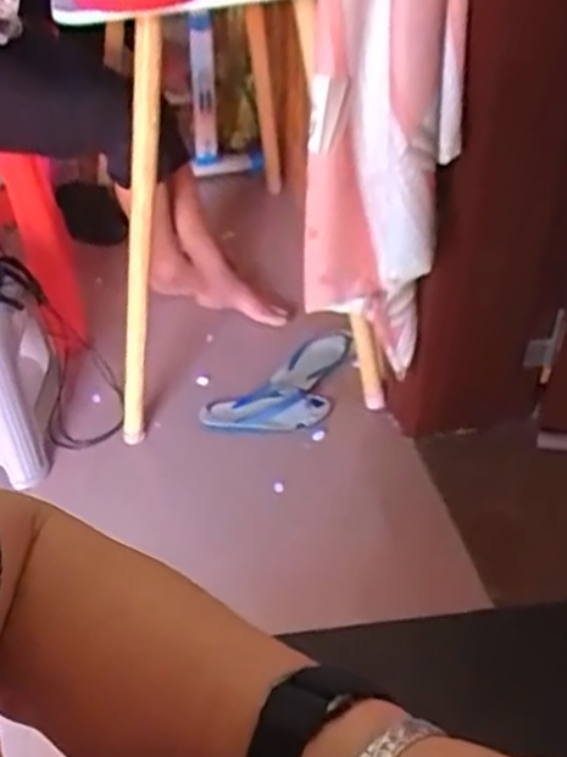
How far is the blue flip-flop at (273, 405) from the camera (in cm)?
169.5
